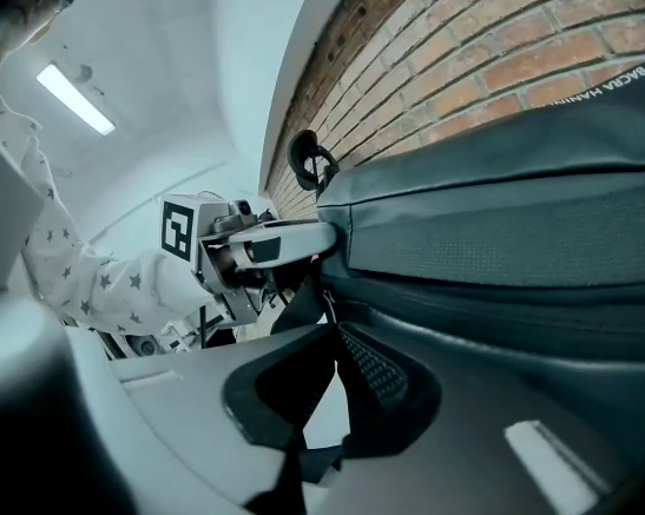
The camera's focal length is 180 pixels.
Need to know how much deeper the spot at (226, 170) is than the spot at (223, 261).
Close to 213.2 centimetres.
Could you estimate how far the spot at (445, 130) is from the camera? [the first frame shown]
Around 27.3 centimetres.
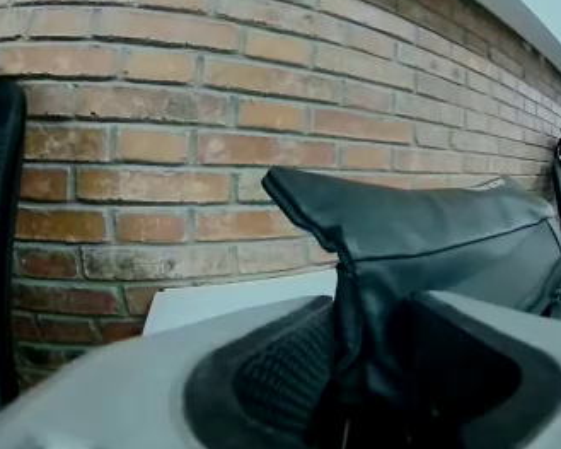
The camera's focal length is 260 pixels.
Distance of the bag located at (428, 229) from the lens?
Looks like 11.4 centimetres.
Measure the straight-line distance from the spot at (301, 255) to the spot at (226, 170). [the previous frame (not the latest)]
Straight line: 285.5 centimetres.
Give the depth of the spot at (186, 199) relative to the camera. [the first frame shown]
Looks like 14.4 centimetres.
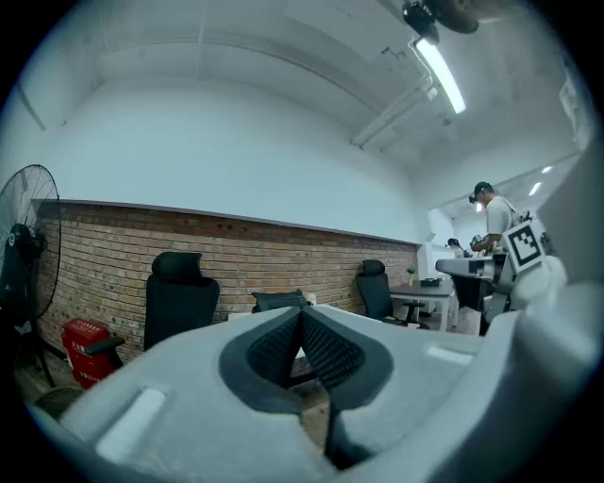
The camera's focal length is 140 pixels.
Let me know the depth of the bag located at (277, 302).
Around 71.3 centimetres.
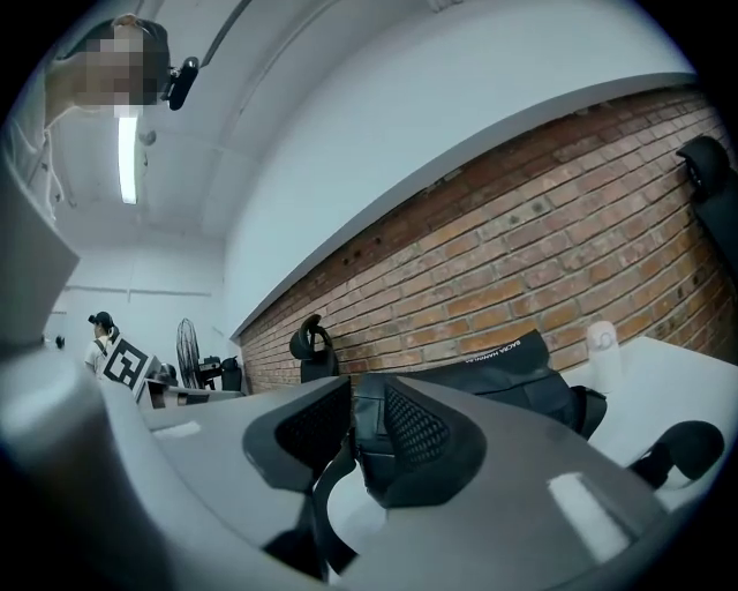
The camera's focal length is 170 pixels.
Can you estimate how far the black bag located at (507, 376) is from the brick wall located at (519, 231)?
I get 43.9 centimetres.
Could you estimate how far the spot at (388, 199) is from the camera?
I'd estimate 54.3 centimetres.
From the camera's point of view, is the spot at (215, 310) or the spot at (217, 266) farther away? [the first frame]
My answer is the spot at (215, 310).
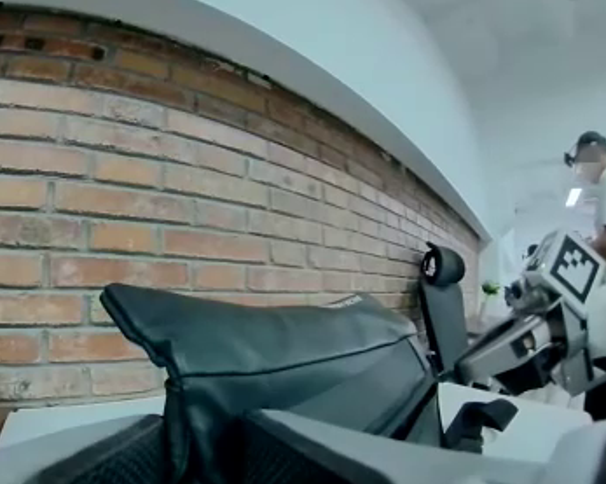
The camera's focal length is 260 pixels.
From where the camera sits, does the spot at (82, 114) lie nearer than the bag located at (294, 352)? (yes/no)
no
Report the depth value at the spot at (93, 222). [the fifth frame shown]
Maybe 31.9 centimetres.
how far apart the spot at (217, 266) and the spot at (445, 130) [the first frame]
approx 47.4 centimetres
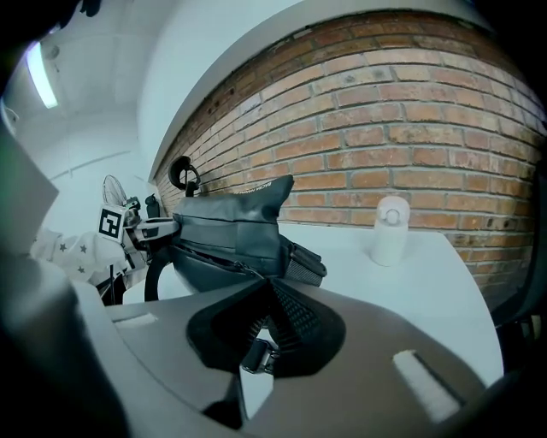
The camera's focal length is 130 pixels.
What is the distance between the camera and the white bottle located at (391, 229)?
It's about 18.4 centimetres away.
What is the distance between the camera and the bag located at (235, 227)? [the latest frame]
16.1 centimetres, roughly.
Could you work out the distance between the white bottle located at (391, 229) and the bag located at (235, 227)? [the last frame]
Best guess: 26.3 centimetres.
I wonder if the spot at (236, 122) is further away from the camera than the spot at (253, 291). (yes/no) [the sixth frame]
yes
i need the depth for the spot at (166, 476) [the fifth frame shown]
Estimated at 6.8 centimetres.
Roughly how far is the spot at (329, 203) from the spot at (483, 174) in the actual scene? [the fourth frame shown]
The distance is about 59.5 centimetres.
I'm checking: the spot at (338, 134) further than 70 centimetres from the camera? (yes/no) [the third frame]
yes
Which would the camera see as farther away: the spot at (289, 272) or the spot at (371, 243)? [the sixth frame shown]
The spot at (371, 243) is further.
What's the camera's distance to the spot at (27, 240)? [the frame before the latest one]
23.9 centimetres, roughly.
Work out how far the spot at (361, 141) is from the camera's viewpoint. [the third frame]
It's about 174.5 centimetres away.
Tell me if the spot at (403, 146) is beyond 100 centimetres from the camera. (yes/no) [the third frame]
yes
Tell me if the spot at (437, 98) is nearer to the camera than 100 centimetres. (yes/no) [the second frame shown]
yes
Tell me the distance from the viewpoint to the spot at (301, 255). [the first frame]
It's about 15.2 centimetres away.
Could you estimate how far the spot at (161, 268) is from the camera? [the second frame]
Depth: 42.8 centimetres.
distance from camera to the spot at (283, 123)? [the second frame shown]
It's about 41.4 centimetres away.
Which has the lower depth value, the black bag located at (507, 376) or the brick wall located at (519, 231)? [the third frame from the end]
Pretty sure it's the black bag.
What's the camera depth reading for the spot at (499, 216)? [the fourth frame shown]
The depth is 42.2 centimetres.
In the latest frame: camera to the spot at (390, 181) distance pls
Maybe 27.9 centimetres.
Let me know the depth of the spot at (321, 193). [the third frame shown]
129.0 centimetres, roughly.
